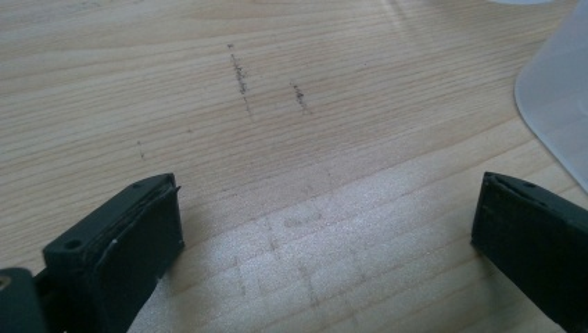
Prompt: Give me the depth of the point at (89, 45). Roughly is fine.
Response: 0.14 m

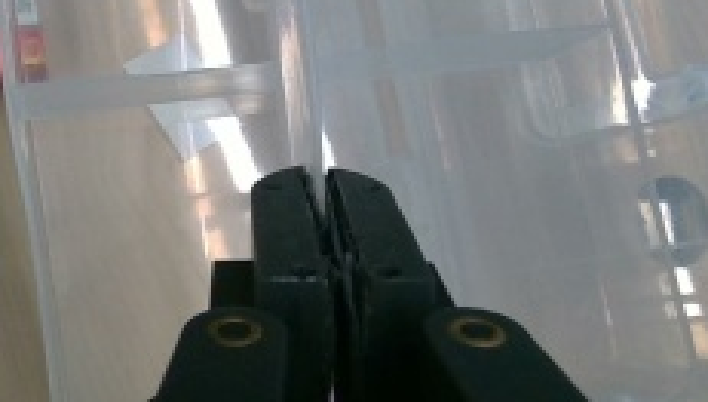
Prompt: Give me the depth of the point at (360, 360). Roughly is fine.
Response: 0.08 m

